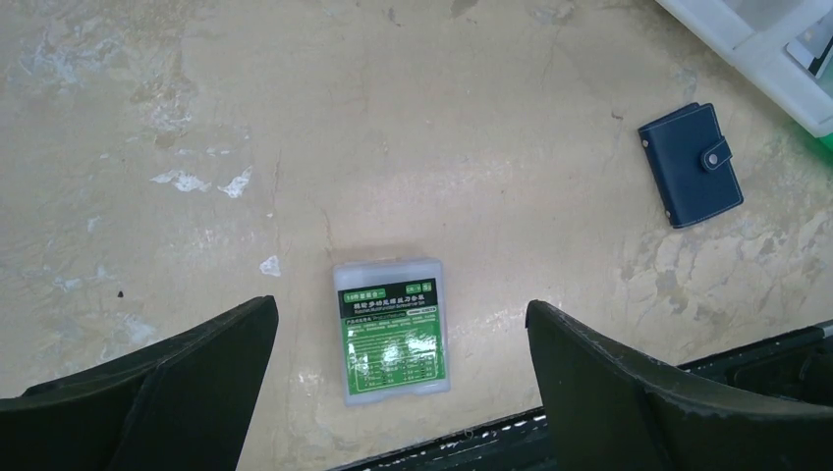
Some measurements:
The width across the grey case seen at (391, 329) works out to 8.0 centimetres.
